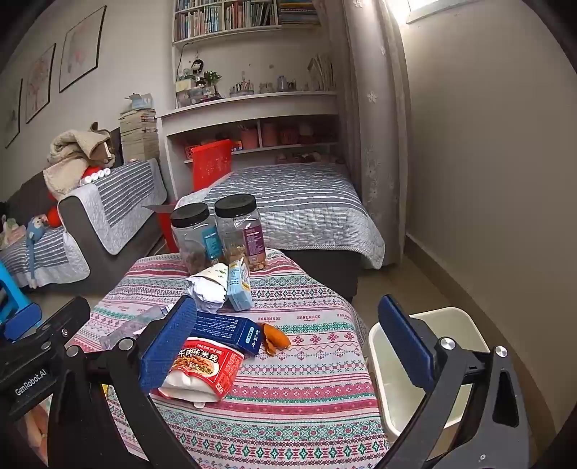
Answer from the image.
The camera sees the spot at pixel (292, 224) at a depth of 0.565 metres.
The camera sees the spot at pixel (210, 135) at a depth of 1.235 metres.
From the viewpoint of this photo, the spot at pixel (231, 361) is 0.276 metres away.
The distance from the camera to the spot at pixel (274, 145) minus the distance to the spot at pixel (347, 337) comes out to 0.947 metres.
